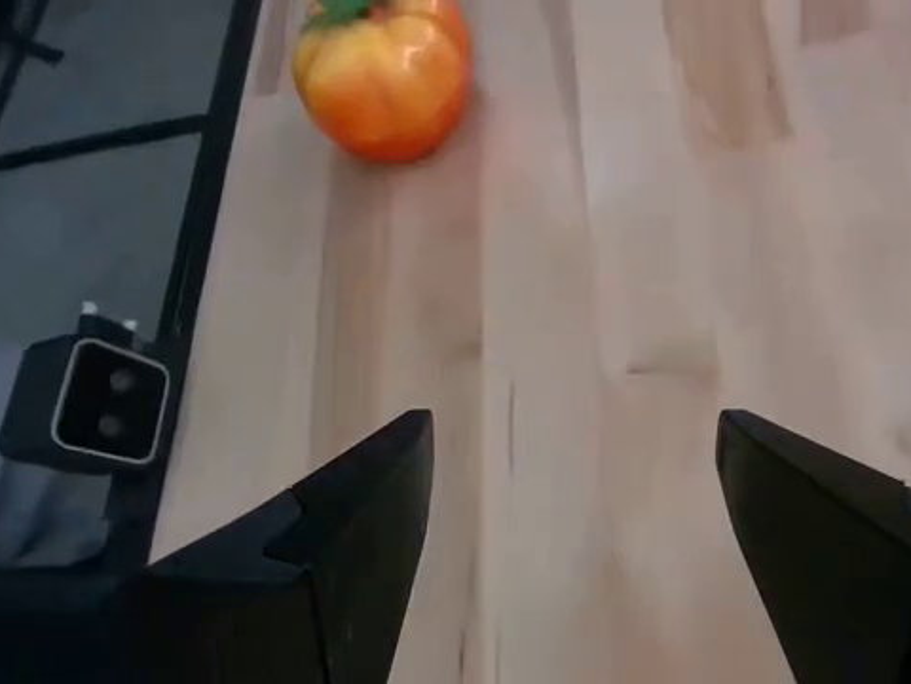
Query: which way to nudge the arm for the tomato at (380, 65), left or right
Format: JSON
Result: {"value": "left"}
Query: Is the tomato at (380, 65) beyond where the jaws end up after a 30 cm advance along their pointing direction? Format: JSON
Result: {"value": false}
